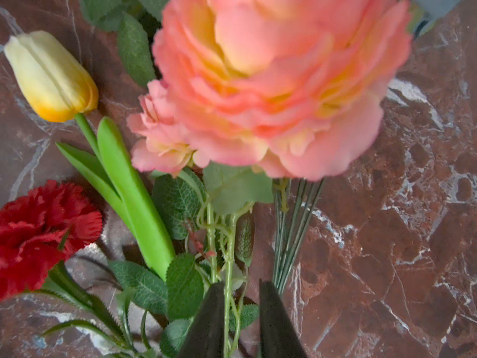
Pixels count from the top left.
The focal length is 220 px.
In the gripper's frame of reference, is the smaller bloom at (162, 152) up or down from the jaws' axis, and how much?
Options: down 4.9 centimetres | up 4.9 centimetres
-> up 4.9 centimetres
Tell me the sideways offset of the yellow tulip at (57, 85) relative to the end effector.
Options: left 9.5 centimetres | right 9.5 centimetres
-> left 9.5 centimetres
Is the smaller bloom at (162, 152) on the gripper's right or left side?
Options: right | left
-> left
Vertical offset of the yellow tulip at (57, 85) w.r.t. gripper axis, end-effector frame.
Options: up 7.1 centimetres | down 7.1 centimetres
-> up 7.1 centimetres
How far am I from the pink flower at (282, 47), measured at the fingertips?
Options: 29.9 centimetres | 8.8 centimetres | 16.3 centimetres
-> 8.8 centimetres
